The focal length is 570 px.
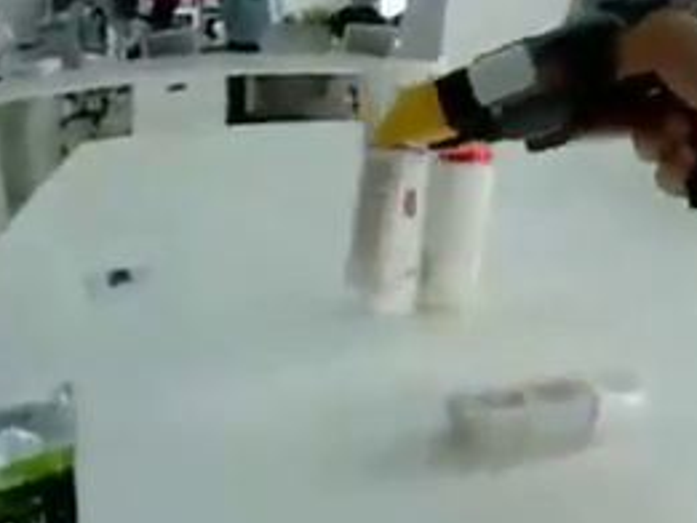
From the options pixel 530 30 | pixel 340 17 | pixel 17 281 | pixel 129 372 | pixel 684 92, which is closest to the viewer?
pixel 684 92

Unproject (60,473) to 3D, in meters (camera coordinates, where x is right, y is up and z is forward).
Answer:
(-0.157, -0.105, 0.258)

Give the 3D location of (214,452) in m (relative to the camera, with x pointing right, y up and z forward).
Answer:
(-0.073, -0.099, 0.285)

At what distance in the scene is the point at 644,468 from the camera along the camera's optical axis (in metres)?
0.271

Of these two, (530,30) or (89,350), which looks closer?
(89,350)

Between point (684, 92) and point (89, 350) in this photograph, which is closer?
point (684, 92)

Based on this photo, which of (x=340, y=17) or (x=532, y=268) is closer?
(x=532, y=268)

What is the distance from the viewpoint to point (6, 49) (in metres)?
4.234

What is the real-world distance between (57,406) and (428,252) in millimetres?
276

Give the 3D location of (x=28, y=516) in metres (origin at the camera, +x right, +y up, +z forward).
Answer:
(-0.166, -0.118, 0.231)

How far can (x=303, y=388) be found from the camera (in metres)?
0.338

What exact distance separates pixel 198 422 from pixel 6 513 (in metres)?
0.124

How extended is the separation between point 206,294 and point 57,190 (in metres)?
0.434

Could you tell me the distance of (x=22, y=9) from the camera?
4.601 m

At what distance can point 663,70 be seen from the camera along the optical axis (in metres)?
0.200

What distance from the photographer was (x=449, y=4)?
243.2 centimetres

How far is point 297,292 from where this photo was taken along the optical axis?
1.481 feet

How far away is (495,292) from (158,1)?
205.05 inches

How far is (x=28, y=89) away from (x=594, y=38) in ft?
9.197

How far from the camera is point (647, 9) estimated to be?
0.668ft

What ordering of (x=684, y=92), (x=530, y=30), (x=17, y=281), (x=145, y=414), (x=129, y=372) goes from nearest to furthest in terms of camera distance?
1. (x=684, y=92)
2. (x=145, y=414)
3. (x=129, y=372)
4. (x=17, y=281)
5. (x=530, y=30)

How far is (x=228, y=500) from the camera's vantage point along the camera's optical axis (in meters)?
0.253

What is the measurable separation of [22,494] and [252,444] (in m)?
0.132
